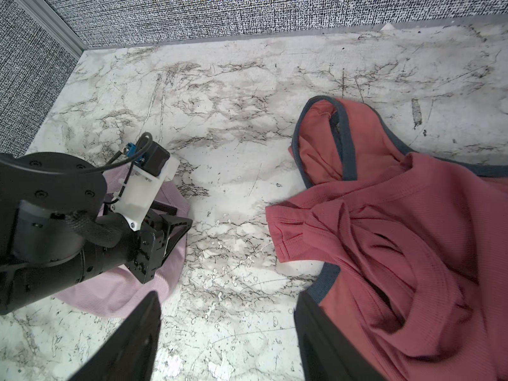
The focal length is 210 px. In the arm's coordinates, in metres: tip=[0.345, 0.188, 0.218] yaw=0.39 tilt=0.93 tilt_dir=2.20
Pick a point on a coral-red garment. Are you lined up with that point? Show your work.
Coral-red garment: at (426, 232)
Going straight down, the gripper lands at: (275, 291)
Offset right in the picture ≈ 0.148 m
Offset up in the picture ≈ 0.046 m
Picture right, in the arm's axes = (cos(yaw), sin(yaw)) = (cos(0.39), sin(0.39)) = (0.925, 0.380)
Picture up, in the arm's axes = (-sin(yaw), cos(yaw)) = (-0.380, 0.925)
Move = offset right · picture right + offset up · picture up = 0.148 · (0.925, 0.380) + 0.046 · (-0.380, 0.925) = (0.119, 0.099) m
Target = tip + move = (0.345, 0.188) + (0.119, 0.099) = (0.464, 0.287) m
Distance to move = √(0.119² + 0.099²) = 0.155 m
Lined up (within 0.02 m)? 0.155 ≥ 0.02, so no
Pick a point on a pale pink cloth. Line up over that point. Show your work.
Pale pink cloth: at (111, 294)
Going straight down, the gripper lands at: (275, 291)
Offset right in the picture ≈ -0.247 m
Offset up in the picture ≈ -0.002 m
Picture right, in the arm's axes = (cos(yaw), sin(yaw)) = (cos(0.39), sin(0.39)) = (0.925, 0.380)
Picture up, in the arm's axes = (-sin(yaw), cos(yaw)) = (-0.380, 0.925)
Move = offset right · picture right + offset up · picture up = -0.247 · (0.925, 0.380) + (-0.002) · (-0.380, 0.925) = (-0.228, -0.096) m
Target = tip + move = (0.345, 0.188) + (-0.228, -0.096) = (0.117, 0.092) m
Distance to move = √((-0.228)² + (-0.096)²) = 0.247 m
Lined up before the move (within 0.02 m)? 0.247 ≥ 0.02, so no
